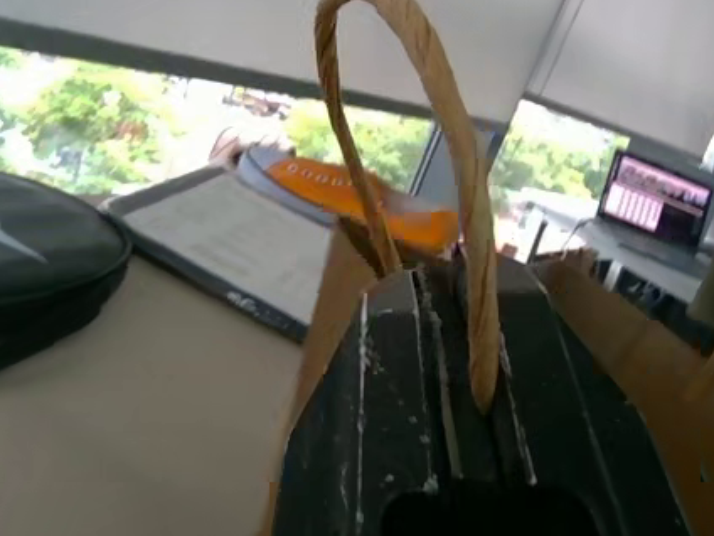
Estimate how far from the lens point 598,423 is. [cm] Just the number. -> 6.1
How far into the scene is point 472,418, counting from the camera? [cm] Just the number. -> 6.3
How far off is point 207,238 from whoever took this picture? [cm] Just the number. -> 56.3
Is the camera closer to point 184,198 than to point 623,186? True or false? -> true
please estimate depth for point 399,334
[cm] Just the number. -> 7.0
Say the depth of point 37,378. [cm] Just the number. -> 38.0
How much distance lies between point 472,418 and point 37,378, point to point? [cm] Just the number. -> 37.2
